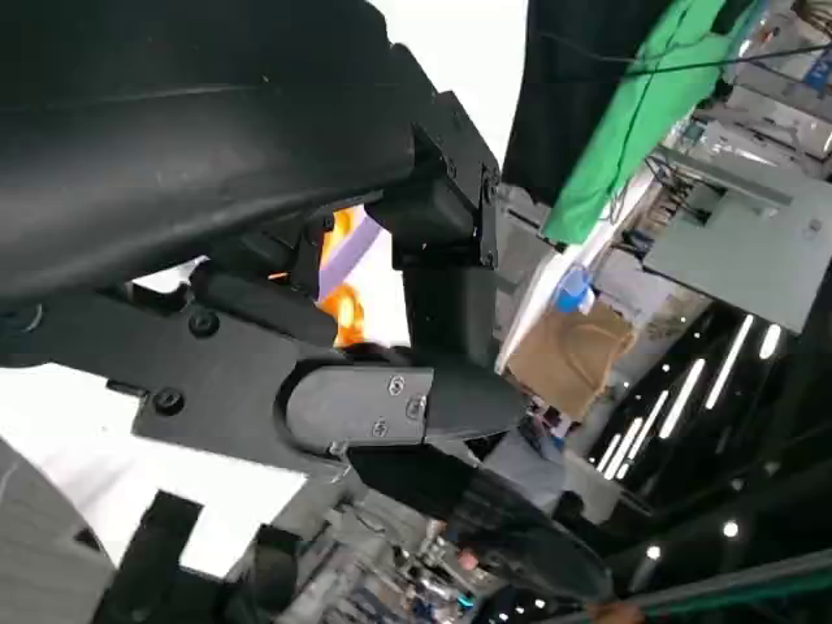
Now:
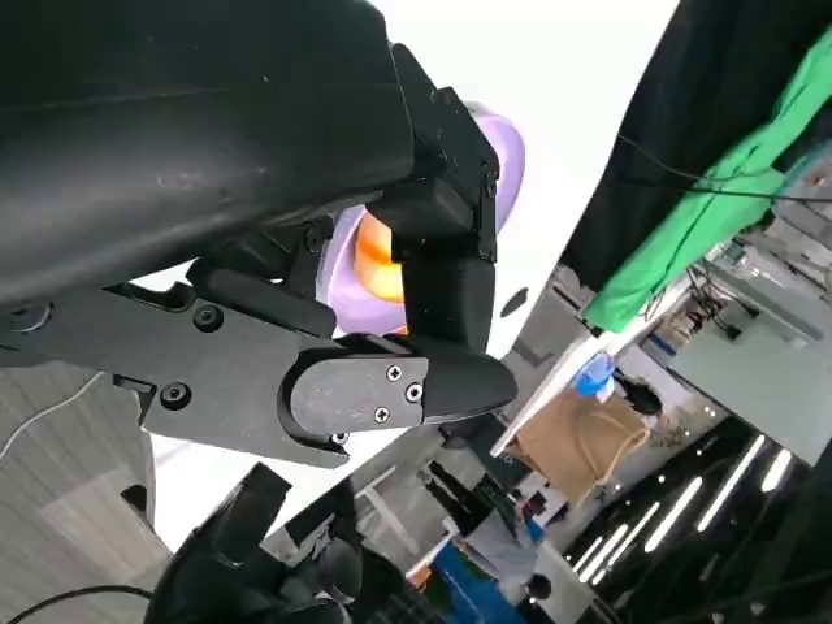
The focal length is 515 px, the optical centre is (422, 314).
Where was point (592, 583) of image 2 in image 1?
[617, 478]
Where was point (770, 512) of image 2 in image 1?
[771, 377]
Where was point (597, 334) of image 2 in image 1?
[561, 249]
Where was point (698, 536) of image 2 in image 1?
[709, 413]
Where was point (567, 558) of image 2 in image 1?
[591, 460]
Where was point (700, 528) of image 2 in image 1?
[708, 405]
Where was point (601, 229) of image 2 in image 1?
[541, 138]
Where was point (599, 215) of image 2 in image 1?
[536, 123]
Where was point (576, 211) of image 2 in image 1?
[504, 126]
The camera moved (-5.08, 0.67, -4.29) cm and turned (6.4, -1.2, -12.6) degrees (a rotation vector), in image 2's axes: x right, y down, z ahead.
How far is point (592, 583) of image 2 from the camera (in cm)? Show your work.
Same point in image 1: (617, 478)
Lens distortion: small
Corrected for the turn = (617, 478) rotated by (-6.4, 1.2, 12.6) degrees = (590, 588)
Parallax in y = 588 - 583 = 5 px, too small to triangulate
Depth by eye ≈ 493.9 cm
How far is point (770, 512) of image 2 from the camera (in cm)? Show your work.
Same point in image 1: (771, 377)
Lens distortion: small
Corrected for the turn = (771, 377) rotated by (-6.4, 1.2, 12.6) degrees = (768, 517)
Parallax in y = 517 - 512 = 5 px, too small to triangulate
Depth by eye ≈ 396.8 cm
